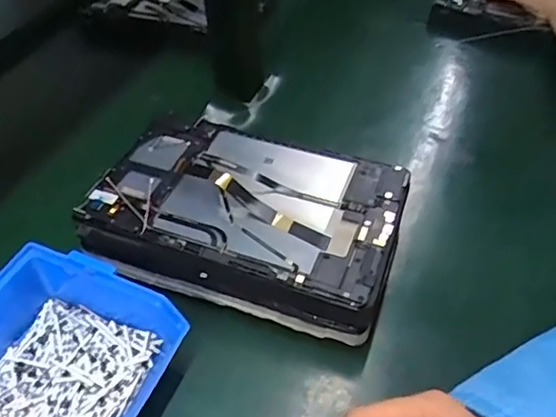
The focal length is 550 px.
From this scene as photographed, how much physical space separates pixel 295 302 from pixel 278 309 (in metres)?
0.02

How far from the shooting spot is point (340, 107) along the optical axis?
2.152ft

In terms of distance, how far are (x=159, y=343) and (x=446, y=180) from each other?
0.31 metres

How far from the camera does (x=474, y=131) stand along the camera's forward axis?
1.947ft

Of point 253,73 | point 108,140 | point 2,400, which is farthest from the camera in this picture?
point 108,140

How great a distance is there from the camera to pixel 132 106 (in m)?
0.70

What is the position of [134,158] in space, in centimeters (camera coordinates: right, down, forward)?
(-12.8, -4.4, 49.1)

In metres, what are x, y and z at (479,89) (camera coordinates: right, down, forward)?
(0.233, -0.138, 0.643)

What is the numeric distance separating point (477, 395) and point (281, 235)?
0.568 ft

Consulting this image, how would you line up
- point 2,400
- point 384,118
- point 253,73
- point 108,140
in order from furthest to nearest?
point 108,140 → point 253,73 → point 384,118 → point 2,400

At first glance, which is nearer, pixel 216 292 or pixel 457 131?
pixel 216 292

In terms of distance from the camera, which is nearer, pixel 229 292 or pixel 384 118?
pixel 229 292

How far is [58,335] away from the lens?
1.362 feet

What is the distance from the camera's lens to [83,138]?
2.422ft

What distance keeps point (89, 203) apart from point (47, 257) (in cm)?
6.3

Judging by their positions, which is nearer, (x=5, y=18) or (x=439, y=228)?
(x=439, y=228)

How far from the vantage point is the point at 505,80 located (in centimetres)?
66.2

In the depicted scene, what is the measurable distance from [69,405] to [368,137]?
1.219 ft

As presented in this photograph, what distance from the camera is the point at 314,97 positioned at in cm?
66.7

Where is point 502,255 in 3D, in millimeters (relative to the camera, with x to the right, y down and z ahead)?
(196, 41, 486)

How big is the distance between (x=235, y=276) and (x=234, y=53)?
1.025 feet

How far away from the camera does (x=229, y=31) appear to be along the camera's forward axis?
0.61 meters

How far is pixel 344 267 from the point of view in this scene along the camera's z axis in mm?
403
